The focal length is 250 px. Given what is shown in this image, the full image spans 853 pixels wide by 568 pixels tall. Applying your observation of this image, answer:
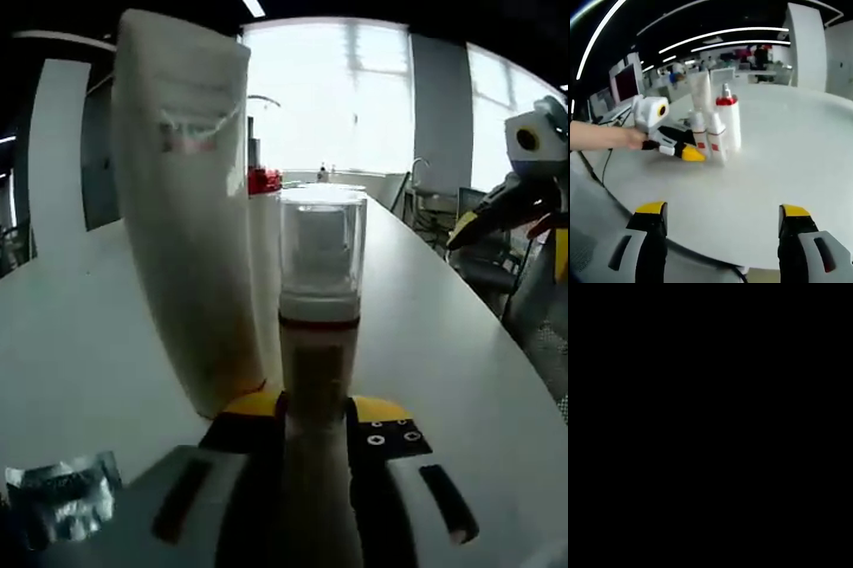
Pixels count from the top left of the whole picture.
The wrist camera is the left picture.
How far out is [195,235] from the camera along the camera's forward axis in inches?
2.68

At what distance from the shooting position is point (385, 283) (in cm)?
28.7

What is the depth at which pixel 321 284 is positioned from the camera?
0.249 feet

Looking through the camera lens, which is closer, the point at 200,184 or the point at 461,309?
the point at 200,184

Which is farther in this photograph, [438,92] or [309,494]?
[438,92]

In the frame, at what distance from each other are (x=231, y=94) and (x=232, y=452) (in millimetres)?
119

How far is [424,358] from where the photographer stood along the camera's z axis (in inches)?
6.51

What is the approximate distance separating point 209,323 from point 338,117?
8.026 ft

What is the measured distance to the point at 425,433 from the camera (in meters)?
0.108

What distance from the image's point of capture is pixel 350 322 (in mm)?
76

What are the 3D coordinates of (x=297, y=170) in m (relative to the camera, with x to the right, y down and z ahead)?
(0.107, -1.082, 2.194)

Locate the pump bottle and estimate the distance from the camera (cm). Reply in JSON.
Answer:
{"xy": [321, 303], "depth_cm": 7.6}

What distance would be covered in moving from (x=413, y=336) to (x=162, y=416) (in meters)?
0.203

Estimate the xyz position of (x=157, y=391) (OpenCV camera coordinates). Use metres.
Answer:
(-0.090, 0.073, 0.147)

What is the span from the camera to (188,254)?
0.069m

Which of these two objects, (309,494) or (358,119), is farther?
(358,119)

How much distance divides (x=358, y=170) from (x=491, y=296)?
160.6 cm

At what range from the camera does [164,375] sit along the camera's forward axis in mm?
161
